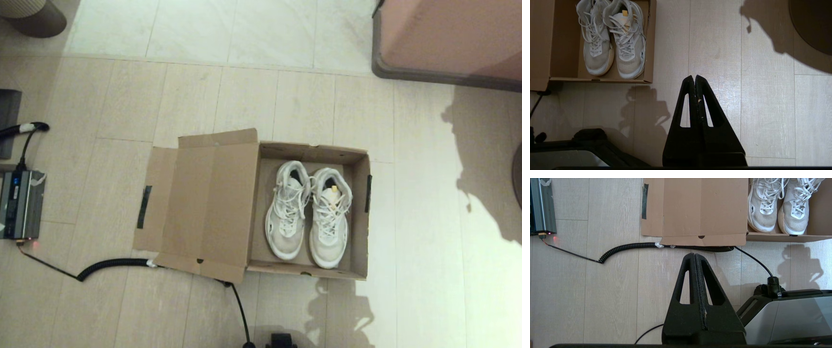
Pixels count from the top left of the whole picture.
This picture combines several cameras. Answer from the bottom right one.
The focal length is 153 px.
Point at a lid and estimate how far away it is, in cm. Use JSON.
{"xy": [704, 208], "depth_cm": 56.1}
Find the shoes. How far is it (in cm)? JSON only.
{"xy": [767, 215], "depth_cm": 56.6}
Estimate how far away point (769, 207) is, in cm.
56.3
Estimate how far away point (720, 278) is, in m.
0.620
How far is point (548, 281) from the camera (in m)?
0.616
